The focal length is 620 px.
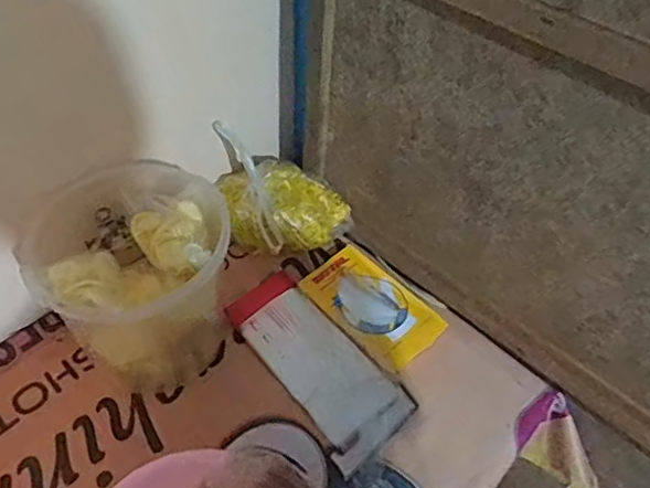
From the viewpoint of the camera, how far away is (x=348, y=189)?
0.996 metres

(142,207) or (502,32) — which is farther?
(142,207)

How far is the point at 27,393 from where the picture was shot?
86.4 cm

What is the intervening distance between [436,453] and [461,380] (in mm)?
117

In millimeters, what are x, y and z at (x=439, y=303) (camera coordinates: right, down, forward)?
(174, 88, 968)

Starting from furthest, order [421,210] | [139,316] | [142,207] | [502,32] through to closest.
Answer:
[421,210], [142,207], [139,316], [502,32]

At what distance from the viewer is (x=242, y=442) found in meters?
0.832

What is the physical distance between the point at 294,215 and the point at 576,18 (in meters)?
0.509

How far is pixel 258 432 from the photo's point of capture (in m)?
0.840

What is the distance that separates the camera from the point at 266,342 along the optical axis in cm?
90.6

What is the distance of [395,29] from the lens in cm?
76.1

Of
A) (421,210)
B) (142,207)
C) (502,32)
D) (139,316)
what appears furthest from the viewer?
(421,210)

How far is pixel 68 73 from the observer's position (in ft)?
2.377

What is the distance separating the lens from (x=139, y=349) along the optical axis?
2.648 ft

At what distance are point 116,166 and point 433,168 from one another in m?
0.439

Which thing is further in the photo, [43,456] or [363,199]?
[363,199]

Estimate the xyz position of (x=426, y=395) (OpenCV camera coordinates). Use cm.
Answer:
(14.0, 21.0, 89.1)

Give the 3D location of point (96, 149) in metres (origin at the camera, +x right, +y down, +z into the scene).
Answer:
(-0.305, -0.126, 0.797)

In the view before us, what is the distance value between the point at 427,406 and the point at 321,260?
29.7 centimetres

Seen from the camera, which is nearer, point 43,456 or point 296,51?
point 43,456

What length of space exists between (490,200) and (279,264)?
1.214 feet

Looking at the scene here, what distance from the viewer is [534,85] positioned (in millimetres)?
669

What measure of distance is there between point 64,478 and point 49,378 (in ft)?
0.490
